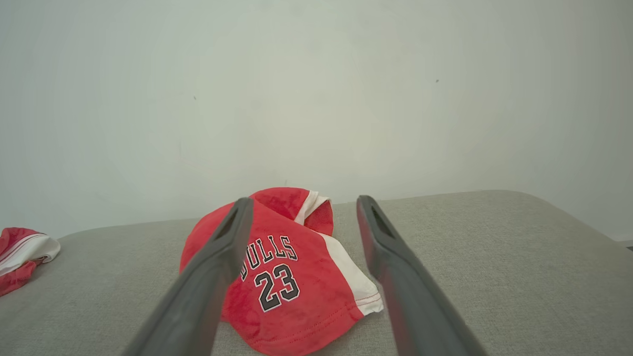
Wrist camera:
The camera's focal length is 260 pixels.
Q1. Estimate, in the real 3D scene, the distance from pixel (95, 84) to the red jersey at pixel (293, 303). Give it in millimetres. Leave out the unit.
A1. 790

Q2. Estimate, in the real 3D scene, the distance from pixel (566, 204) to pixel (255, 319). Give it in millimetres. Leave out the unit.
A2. 804

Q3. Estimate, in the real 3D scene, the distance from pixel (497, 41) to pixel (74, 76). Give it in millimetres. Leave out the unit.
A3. 1016

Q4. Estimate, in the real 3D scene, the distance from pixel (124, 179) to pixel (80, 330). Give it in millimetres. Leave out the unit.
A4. 563

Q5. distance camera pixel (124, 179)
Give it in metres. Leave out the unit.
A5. 0.731

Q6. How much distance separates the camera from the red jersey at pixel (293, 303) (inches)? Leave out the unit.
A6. 8.5

